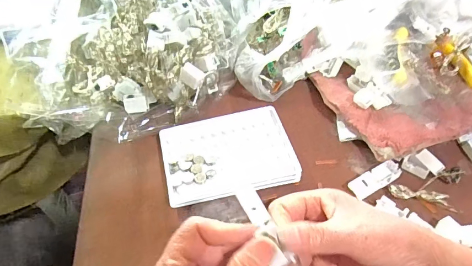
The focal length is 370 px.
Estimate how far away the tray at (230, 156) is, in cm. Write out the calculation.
Endpoints: (164, 171), (291, 144)
Actual size ≈ 13.5 cm
Apparent size = √((291 − 164)² + (171 − 144)²) = 130 px
Depth = focal length × actual size / apparent size = 370 × 13.5 / 130 = 38.4 cm
